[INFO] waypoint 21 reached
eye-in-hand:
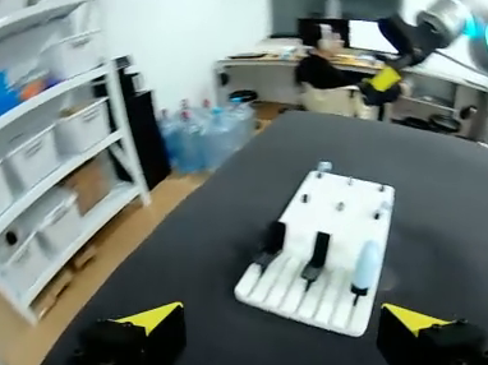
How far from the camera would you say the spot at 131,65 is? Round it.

It's about 174cm away.

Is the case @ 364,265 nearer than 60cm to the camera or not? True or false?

True.

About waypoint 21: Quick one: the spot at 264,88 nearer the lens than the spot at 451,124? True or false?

False.

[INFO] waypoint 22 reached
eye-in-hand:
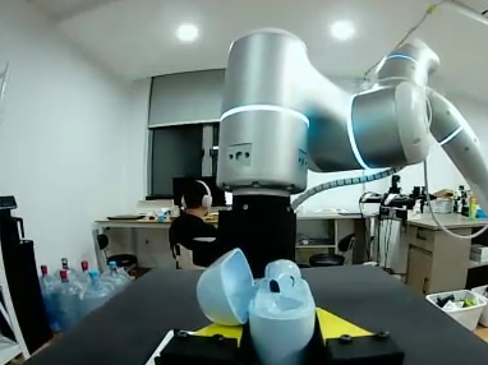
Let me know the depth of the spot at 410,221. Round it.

It's about 168cm away.

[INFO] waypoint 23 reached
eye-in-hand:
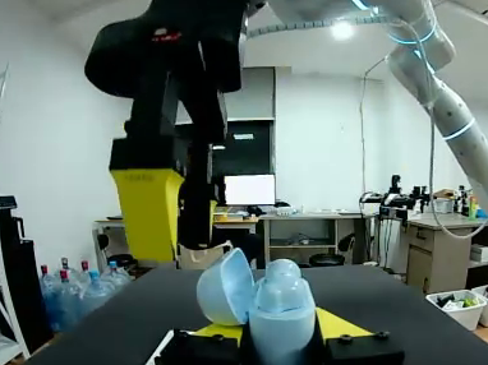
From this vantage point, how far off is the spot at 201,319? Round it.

The camera is 43cm from the spot at 201,319.

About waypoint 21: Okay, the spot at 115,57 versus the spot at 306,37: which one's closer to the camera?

That's the spot at 115,57.

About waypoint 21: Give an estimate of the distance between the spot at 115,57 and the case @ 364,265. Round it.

That's roughly 208cm.

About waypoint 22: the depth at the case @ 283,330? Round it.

The depth is 8cm.

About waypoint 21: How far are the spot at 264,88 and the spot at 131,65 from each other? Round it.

My estimate is 175cm.

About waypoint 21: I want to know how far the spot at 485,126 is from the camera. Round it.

168cm.

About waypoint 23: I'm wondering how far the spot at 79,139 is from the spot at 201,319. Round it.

Straight line: 251cm.

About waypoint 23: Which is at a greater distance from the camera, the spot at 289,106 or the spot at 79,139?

That would be the spot at 289,106.

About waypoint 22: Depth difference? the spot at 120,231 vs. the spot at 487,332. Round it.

Roughly 205cm.

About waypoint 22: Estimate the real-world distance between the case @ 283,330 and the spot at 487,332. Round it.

My estimate is 180cm.

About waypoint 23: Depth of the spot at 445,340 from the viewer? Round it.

I'd estimate 26cm.

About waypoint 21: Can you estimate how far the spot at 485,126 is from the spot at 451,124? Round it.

approx 70cm

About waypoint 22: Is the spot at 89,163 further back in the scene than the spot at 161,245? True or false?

False.

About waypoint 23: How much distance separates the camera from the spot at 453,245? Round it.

137cm, roughly.

